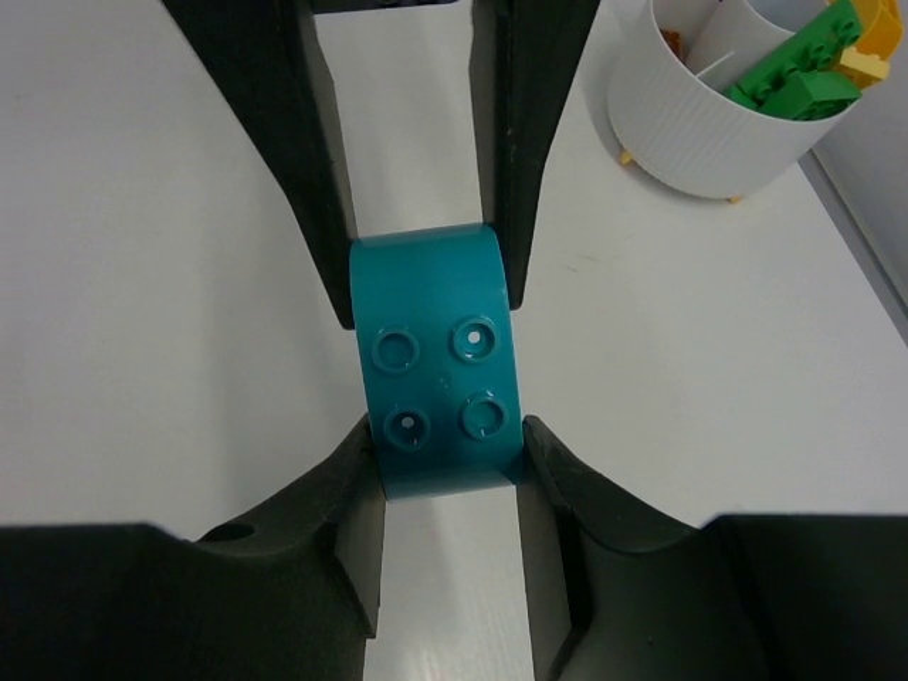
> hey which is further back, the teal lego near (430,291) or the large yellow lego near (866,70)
the large yellow lego
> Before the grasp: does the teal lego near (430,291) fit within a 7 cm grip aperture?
yes
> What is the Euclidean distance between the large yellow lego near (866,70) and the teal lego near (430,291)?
~35.6 cm
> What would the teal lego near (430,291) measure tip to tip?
~5.5 cm
